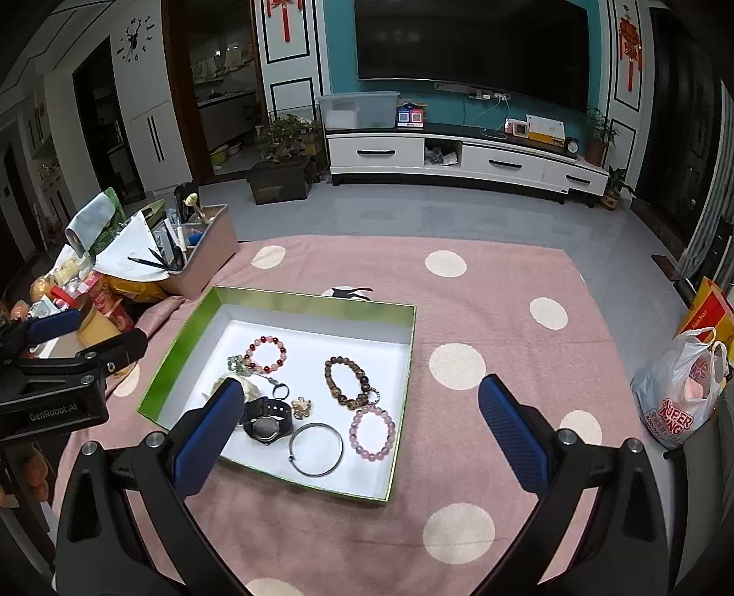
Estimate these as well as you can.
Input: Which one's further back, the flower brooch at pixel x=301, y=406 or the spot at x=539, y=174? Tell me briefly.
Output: I think the spot at x=539, y=174.
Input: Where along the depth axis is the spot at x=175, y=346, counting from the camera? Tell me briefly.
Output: Maybe 0.286 meters.
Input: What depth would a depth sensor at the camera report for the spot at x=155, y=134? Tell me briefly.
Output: I'd say 1.791 meters.
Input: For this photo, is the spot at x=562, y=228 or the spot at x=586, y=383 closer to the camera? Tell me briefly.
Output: the spot at x=586, y=383
